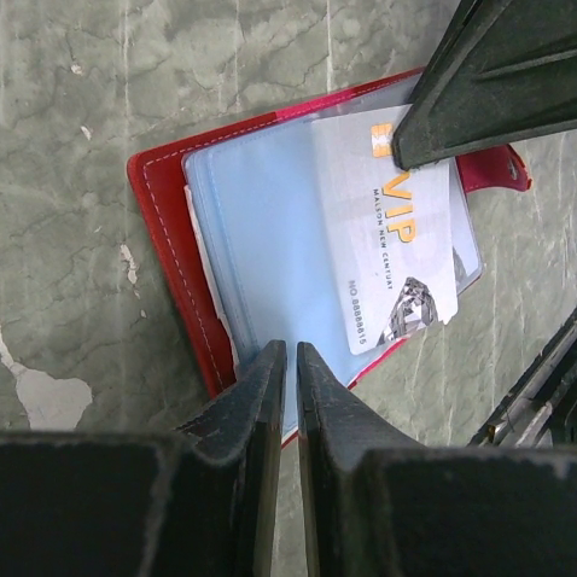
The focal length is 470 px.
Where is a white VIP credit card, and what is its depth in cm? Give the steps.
Position in the image: (386, 214)
Edge pixels: (374, 110), (410, 333)
Size in pixels = √((410 − 374)² + (333 − 110)²) = 226 px
Actual size ≈ 8.5 cm
Depth = focal length × actual size ÷ size in pixels = 470 × 8.5 ÷ 226 = 17.7 cm
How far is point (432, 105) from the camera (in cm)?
15.9
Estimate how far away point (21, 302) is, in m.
0.111
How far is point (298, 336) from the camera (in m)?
0.155
